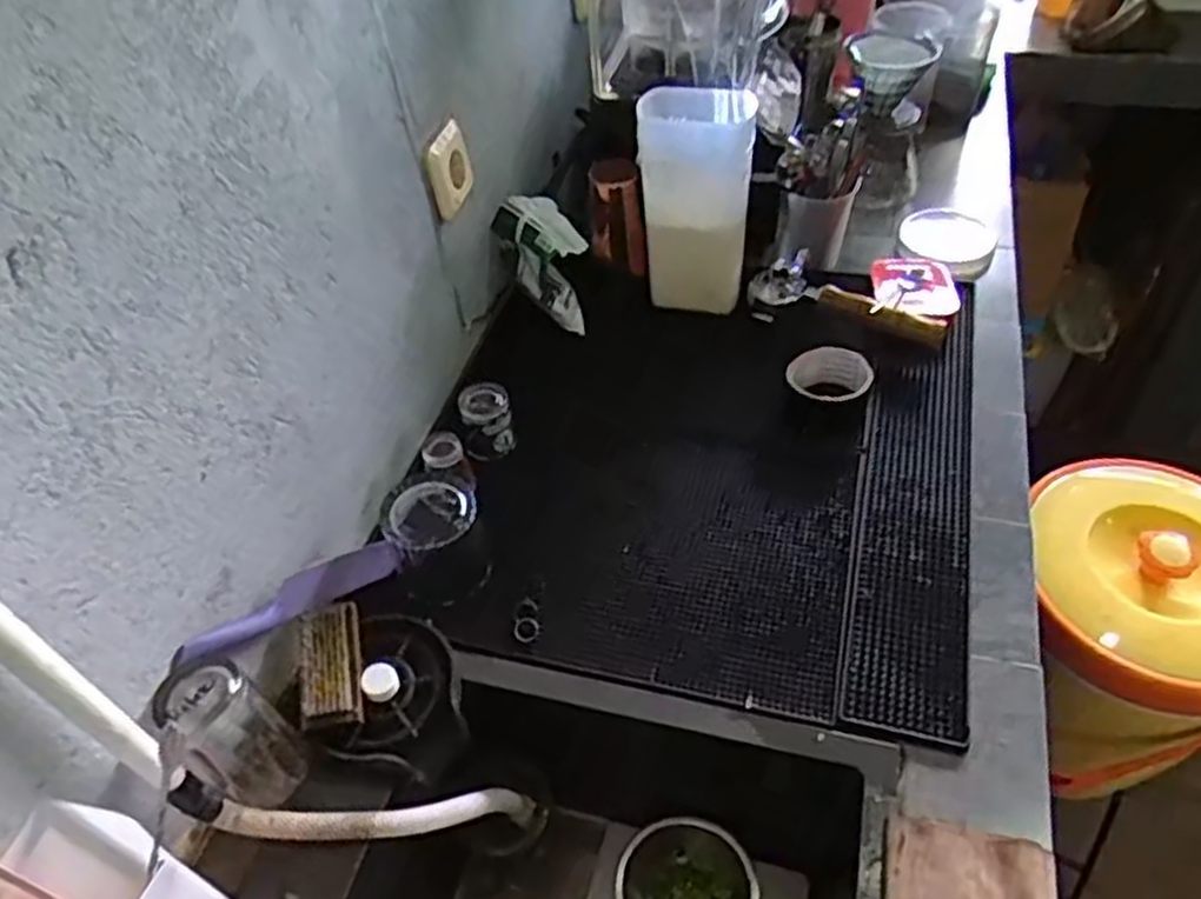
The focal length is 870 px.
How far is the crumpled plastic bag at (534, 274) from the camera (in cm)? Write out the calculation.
Opposite edges: (494, 218), (585, 331)
Actual size ≈ 16.6 cm
Size in the image = √((585 − 494)² + (331 − 218)²) = 145 px
Depth = focal length × actual size ÷ size in the image = 870 × 16.6 ÷ 145 = 99.6 cm
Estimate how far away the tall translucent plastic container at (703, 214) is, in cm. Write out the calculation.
Opposite edges: (697, 87), (686, 311)
Actual size ≈ 25.5 cm
Size in the image = √((697 − 686)² + (311 − 87)²) = 224 px
Depth = focal length × actual size ÷ size in the image = 870 × 25.5 ÷ 224 = 99.0 cm
